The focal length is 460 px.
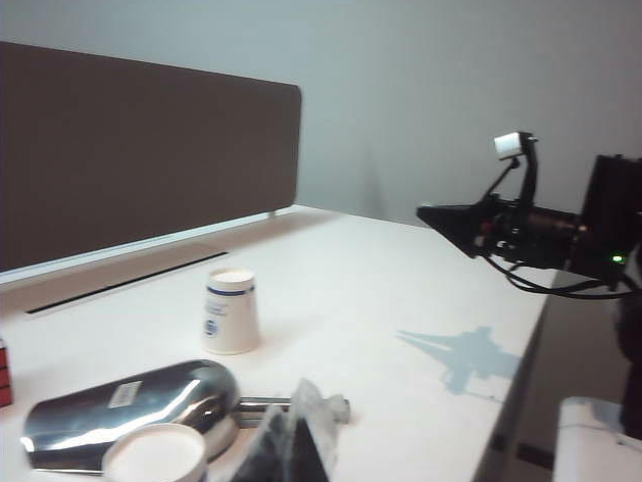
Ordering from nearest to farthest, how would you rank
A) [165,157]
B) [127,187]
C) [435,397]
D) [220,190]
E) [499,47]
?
[435,397] → [127,187] → [165,157] → [220,190] → [499,47]

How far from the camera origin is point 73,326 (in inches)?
23.21

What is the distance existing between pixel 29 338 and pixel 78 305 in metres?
0.099

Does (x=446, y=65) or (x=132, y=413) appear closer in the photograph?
(x=132, y=413)

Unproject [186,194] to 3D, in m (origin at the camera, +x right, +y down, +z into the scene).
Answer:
(-0.274, -0.095, 0.953)

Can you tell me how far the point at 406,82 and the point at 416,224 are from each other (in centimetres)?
40.7

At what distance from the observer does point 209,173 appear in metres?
0.993

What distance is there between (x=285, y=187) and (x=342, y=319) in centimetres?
63.9

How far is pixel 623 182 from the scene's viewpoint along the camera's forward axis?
15.49 inches

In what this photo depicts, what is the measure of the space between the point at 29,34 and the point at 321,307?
2.107 m

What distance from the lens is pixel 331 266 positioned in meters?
0.874

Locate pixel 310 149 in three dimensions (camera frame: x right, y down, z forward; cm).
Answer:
(-3.3, -29.7, 150.3)

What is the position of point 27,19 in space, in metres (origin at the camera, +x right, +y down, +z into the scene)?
(-1.268, -0.955, 2.028)

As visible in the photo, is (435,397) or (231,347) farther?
(231,347)

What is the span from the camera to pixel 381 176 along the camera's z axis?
1.407 m

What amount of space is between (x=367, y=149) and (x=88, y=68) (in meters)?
0.847

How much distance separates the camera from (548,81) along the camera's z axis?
3.756 feet

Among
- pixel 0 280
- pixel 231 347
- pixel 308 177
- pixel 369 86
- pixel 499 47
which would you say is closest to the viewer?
pixel 231 347

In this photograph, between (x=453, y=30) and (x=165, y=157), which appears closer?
(x=165, y=157)

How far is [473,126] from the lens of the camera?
125.2 centimetres

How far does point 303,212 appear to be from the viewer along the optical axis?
4.301ft

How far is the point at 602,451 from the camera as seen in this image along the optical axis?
0.416m

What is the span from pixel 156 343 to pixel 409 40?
108.9 cm
